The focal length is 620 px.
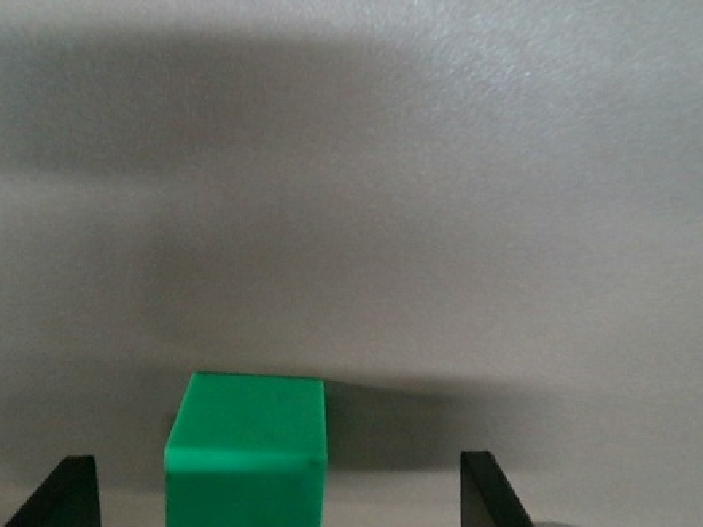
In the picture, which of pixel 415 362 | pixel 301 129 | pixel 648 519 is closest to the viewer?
pixel 301 129

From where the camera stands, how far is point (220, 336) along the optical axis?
0.161 m

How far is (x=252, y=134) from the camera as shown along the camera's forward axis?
0.474 feet

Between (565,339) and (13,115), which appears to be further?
(565,339)

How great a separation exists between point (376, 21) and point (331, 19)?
0.40 inches

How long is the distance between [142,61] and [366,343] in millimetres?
89

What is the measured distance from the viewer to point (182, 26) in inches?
5.34

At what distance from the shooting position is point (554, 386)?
6.71 inches

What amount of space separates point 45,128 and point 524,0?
11.5cm

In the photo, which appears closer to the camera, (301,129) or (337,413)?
(301,129)

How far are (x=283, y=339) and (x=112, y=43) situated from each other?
8.3 cm

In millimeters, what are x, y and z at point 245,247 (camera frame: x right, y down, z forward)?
(-27, -4, 153)

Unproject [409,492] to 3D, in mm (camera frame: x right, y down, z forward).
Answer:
(16, 65, 179)

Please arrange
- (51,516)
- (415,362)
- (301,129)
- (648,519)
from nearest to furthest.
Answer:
(51,516) → (301,129) → (415,362) → (648,519)

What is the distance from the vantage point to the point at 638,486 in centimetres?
18.2

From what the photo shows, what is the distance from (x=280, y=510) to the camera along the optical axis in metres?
0.138

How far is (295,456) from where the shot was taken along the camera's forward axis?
0.137 meters

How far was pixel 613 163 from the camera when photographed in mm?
152

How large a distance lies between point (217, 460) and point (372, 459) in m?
0.054

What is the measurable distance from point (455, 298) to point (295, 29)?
77mm

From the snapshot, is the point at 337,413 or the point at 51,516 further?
the point at 337,413

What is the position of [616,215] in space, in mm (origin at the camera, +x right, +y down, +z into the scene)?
(66, -12, 156)

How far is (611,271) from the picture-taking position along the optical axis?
161 millimetres
